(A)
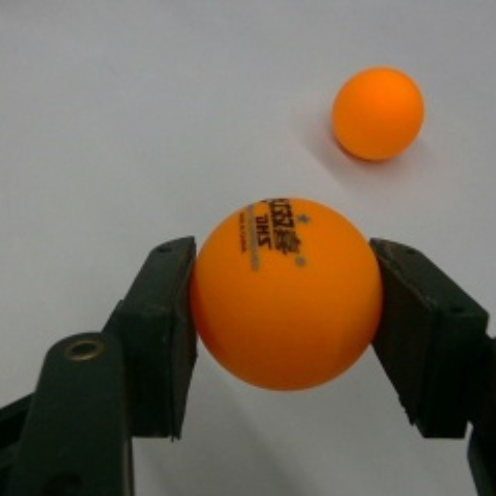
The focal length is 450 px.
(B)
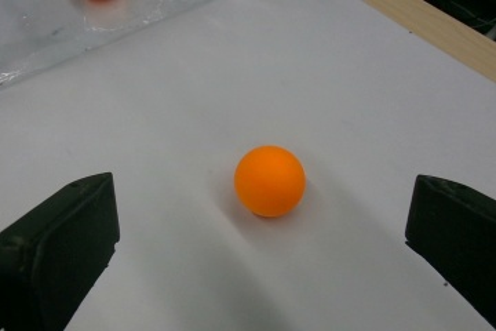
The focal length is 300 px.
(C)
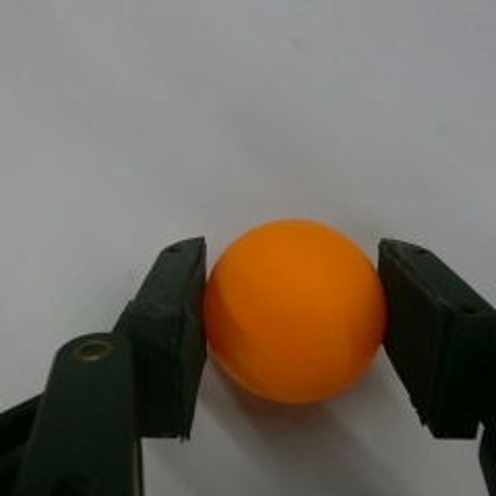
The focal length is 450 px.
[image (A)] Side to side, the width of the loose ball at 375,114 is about 3.9 cm.
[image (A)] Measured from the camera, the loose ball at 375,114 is 18.8 cm away.
